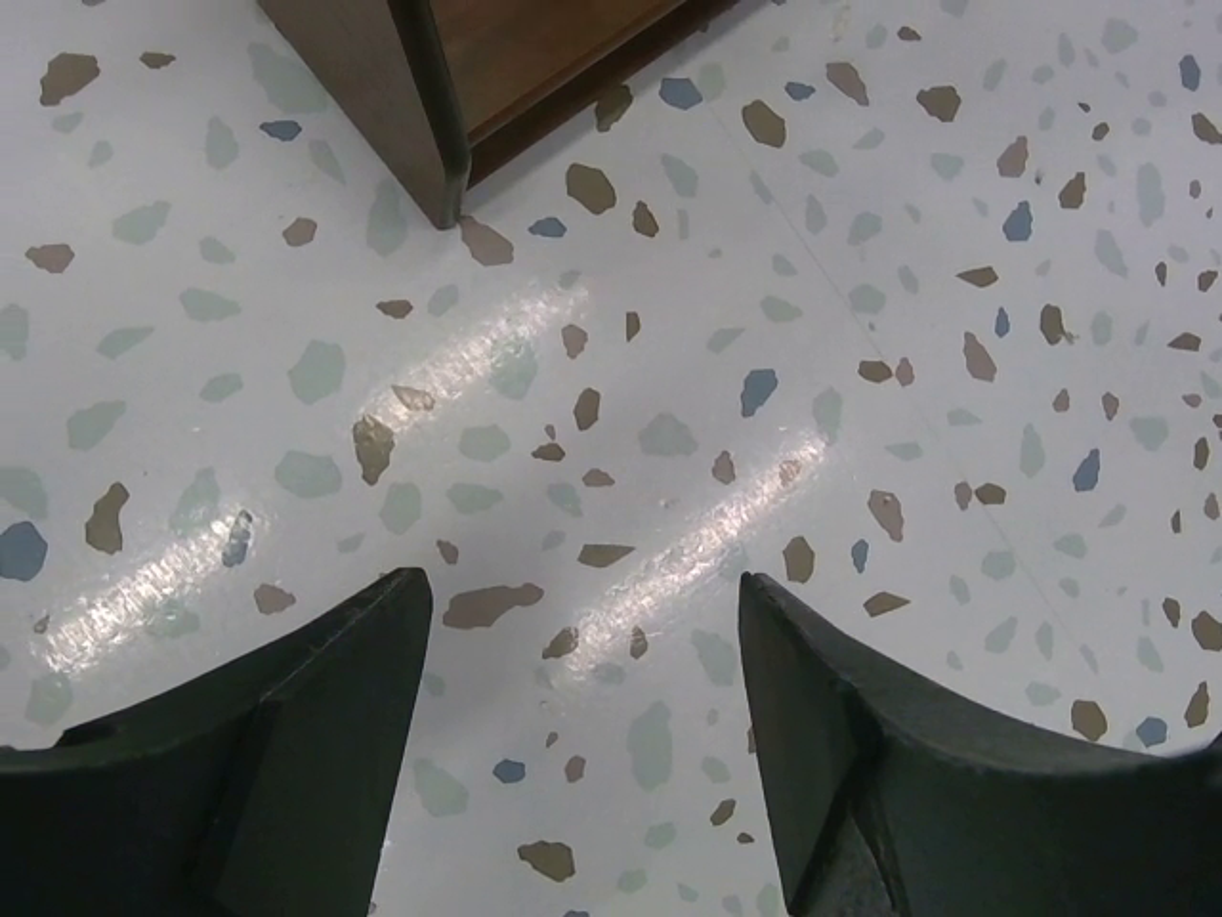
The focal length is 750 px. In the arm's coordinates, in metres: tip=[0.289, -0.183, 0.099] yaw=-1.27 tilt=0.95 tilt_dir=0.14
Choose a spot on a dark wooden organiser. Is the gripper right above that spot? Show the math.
Dark wooden organiser: at (440, 75)
Where the gripper would land: (529, 565)
Error right in the image ~ -0.030 m
Error up in the image ~ 0.113 m
Image right, in the arm's axes = (cos(yaw), sin(yaw)) = (cos(-1.27), sin(-1.27)) = (0.296, -0.955)
Image up, in the arm's axes = (-sin(yaw), cos(yaw)) = (0.955, 0.296)
Move = error right * image right + error up * image up = -0.030 * (0.296, -0.955) + 0.113 * (0.955, 0.296) = (0.099, 0.062) m
Target = tip + move = (0.289, -0.183) + (0.099, 0.062) = (0.388, -0.121) m
Distance to move = sqrt(0.099**2 + 0.062**2) = 0.117 m
Lined up (within 0.02 m)? 0.117 >= 0.02, so no
